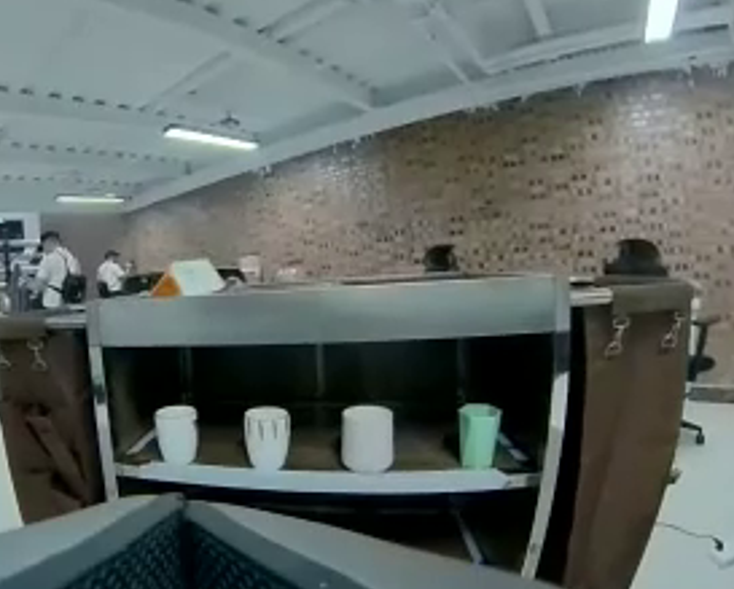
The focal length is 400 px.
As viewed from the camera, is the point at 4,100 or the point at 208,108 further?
the point at 208,108

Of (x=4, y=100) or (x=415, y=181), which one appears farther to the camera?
(x=415, y=181)

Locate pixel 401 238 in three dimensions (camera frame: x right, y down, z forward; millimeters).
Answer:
(356, -560, 4252)

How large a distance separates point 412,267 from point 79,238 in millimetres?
3958

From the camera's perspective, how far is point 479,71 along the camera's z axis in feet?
11.61

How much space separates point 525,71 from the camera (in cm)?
351.3

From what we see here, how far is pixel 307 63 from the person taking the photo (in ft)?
10.69

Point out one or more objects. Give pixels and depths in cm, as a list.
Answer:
- green cup (479, 437): 68.4 cm
- white cups (267, 437): 63.3 cm

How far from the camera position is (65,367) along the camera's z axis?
56.3 centimetres

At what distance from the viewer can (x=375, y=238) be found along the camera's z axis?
4.37 meters

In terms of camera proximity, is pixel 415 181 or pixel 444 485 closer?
pixel 444 485

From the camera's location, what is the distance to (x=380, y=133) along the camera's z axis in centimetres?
426.5

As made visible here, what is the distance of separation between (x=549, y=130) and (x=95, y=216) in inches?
198.98

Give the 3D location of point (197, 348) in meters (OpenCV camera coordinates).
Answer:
(-0.438, 0.146, 1.006)

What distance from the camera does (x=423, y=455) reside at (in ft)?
2.39

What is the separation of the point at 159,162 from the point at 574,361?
4.88 meters

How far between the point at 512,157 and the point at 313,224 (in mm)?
2145

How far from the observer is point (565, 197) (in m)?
3.60
